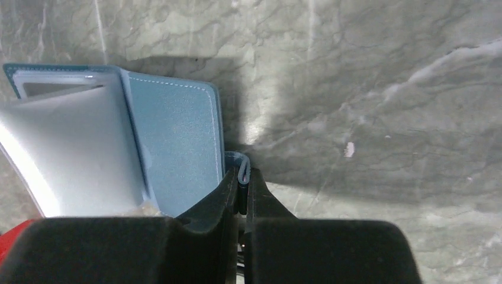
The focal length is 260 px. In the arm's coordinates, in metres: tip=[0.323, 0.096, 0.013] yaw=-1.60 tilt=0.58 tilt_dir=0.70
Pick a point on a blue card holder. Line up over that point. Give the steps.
Blue card holder: at (173, 105)
Spot straight below the gripper: (249, 168)
Gap right in the picture ≈ -0.039 m
Gap up in the picture ≈ 0.039 m
Picture right, in the arm's axes = (cos(yaw), sin(yaw)) = (cos(-1.60), sin(-1.60)) = (-0.029, -1.000)
Picture up, in the arm's axes = (-sin(yaw), cos(yaw)) = (1.000, -0.029)
Move = gap right * picture right + gap up * picture up = -0.039 * (-0.029, -1.000) + 0.039 * (1.000, -0.029) = (0.040, 0.038) m
Target = tip + move = (0.323, 0.096) + (0.040, 0.038) = (0.363, 0.134) m
Length of the move = sqrt(0.040^2 + 0.038^2) = 0.055 m
Already lined up (within 0.02 m)? 0.055 >= 0.02, so no
